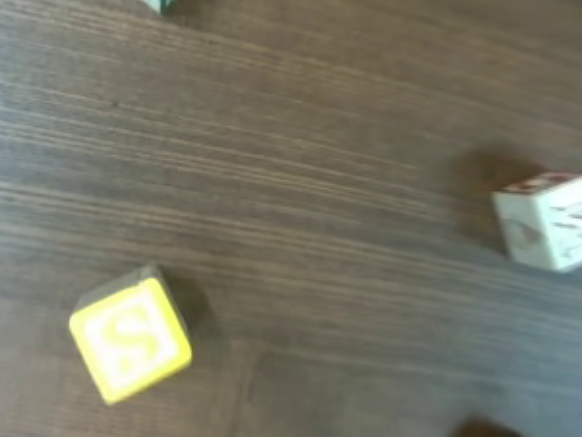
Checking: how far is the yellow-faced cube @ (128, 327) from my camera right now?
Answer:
195 mm
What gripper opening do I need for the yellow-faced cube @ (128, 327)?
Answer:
31 mm
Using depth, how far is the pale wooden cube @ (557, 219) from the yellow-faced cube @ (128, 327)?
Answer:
155 mm
